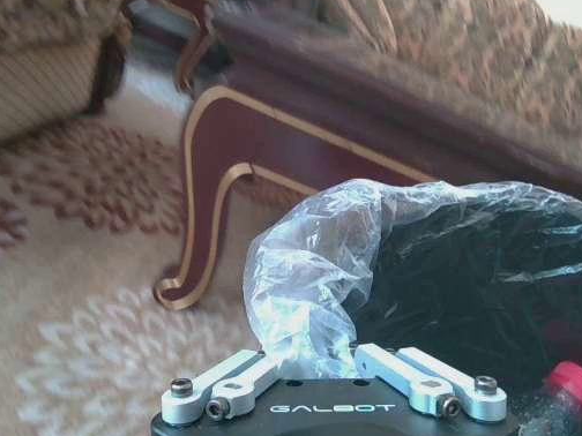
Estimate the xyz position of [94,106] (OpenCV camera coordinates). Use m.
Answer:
(-0.587, -0.331, 1.368)

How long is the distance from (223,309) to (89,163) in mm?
568

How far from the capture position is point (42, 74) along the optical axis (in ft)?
3.357

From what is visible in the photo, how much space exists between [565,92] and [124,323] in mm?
2346

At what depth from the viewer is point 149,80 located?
1951mm

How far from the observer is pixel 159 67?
2.197m

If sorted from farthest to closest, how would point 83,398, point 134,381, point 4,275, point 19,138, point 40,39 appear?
point 19,138
point 40,39
point 4,275
point 134,381
point 83,398

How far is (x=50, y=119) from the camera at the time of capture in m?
1.152

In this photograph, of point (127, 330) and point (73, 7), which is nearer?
point (127, 330)

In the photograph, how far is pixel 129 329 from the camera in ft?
2.435

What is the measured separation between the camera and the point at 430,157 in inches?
26.03

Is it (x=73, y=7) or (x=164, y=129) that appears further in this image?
(x=164, y=129)

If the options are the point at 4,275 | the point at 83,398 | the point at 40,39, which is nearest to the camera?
the point at 83,398

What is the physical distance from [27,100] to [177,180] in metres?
0.397

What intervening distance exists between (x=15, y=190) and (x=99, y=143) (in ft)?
1.191

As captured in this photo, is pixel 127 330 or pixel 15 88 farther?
pixel 15 88

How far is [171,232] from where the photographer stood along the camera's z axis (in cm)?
103.3

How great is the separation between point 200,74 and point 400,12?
0.991m

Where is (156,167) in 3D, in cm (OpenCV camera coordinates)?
(-37.6, -13.9, 128.0)

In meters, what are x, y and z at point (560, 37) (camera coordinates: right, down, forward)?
(1.310, -0.877, 2.217)

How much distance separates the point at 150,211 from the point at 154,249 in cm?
15.3

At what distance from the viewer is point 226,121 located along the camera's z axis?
0.668 meters

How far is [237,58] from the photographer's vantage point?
0.623m
